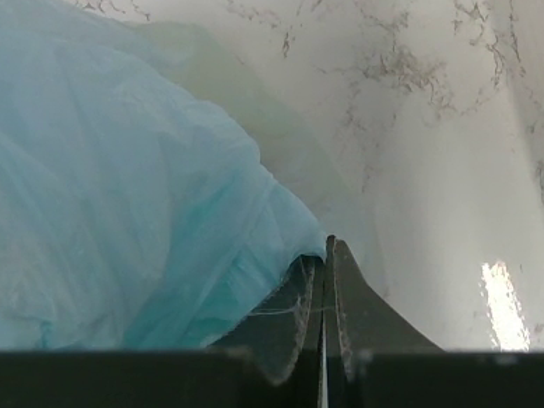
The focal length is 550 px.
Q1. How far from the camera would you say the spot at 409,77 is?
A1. Roughly 27.3 centimetres.

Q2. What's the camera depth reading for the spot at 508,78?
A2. Roughly 25.8 centimetres.

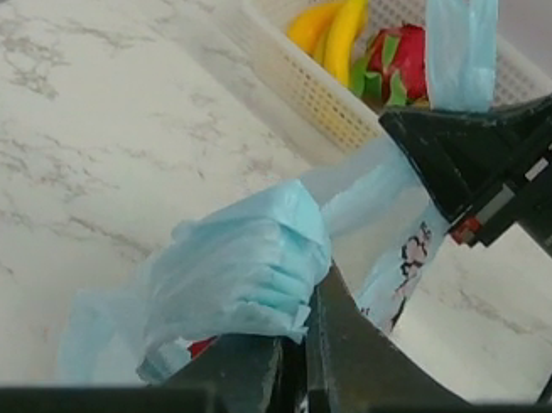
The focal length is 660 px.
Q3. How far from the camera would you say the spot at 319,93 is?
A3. Roughly 70.2 centimetres.

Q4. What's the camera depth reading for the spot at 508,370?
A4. Roughly 67.0 centimetres.

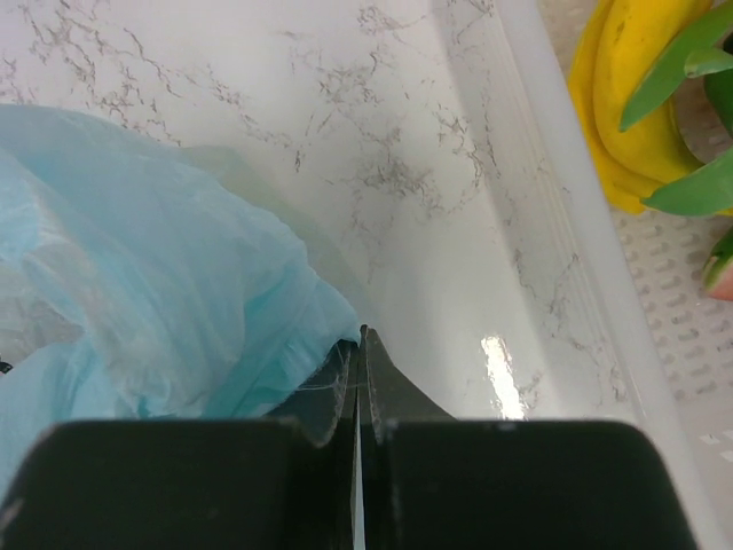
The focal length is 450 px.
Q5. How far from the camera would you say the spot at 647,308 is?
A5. Roughly 24.1 centimetres.

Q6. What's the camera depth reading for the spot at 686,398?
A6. Roughly 23.7 centimetres.

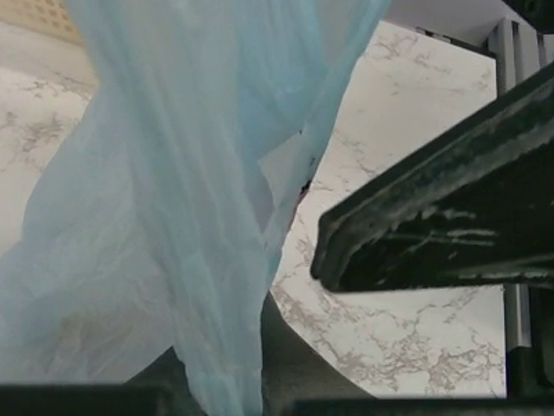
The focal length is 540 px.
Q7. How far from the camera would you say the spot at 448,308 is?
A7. Roughly 40.7 centimetres.

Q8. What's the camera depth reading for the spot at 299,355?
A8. Roughly 9.5 centimetres.

